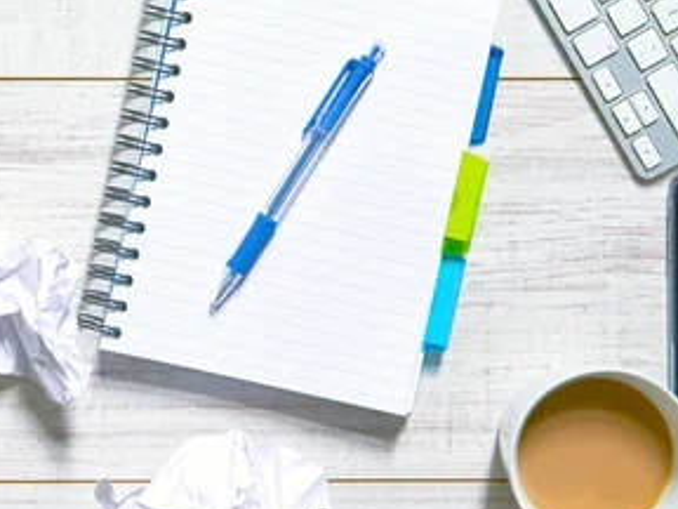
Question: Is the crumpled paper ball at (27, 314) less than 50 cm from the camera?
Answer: no

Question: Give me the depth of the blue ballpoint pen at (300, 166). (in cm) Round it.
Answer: 106 cm

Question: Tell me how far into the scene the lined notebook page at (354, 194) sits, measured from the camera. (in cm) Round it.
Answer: 107 cm

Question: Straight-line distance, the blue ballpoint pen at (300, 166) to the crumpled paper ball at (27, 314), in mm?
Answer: 142 mm

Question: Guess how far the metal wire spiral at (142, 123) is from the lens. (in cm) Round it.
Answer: 106 cm

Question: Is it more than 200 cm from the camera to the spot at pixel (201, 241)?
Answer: no

